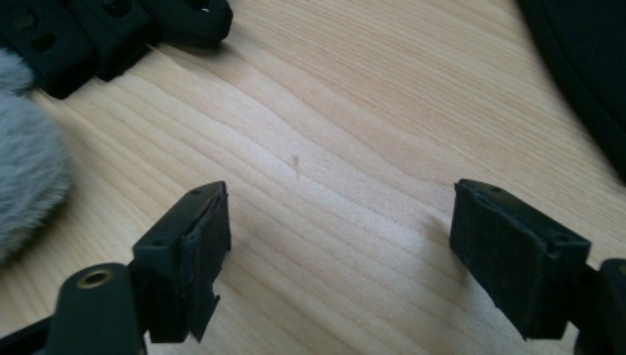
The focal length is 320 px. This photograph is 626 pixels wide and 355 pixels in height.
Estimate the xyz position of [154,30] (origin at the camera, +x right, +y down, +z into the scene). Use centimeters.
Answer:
(-6.8, -6.4, 13.8)

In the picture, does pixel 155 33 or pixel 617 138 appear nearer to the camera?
pixel 617 138

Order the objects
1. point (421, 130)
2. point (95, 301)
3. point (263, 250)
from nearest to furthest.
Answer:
point (95, 301), point (263, 250), point (421, 130)

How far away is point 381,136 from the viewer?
0.409 feet

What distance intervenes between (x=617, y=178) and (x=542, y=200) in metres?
0.031

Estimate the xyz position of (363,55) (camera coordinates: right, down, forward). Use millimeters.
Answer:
(24, -56, 145)

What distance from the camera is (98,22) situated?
136 millimetres

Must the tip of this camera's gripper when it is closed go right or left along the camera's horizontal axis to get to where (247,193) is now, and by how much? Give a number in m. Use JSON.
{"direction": "left", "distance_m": 0.032}

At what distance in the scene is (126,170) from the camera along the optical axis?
0.390 feet

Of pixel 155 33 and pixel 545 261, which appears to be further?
pixel 155 33

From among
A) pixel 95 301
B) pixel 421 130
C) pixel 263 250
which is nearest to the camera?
pixel 95 301

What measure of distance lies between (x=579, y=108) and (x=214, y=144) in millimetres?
144

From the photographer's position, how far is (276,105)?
0.132m

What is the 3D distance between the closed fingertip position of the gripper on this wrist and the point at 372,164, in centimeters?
2.0

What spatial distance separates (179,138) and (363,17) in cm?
10.5

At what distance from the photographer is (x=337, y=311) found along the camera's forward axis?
0.315 ft

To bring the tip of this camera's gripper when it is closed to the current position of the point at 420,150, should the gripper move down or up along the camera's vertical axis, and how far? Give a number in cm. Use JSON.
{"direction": "up", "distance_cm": 1.9}

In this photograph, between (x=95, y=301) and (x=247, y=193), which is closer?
(x=95, y=301)

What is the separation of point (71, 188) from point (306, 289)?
0.304ft

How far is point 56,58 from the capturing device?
130 millimetres

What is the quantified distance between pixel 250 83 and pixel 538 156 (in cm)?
11.8

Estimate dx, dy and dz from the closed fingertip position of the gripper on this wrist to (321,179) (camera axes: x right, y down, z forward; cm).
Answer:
(-0.6, -0.8, 0.4)

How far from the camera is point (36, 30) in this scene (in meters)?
0.132

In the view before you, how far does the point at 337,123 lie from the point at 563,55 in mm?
99

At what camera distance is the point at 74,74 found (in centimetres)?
13.2

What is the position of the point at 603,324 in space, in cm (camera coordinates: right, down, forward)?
(4.9, 2.5, 5.4)

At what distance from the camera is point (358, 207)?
0.365 feet
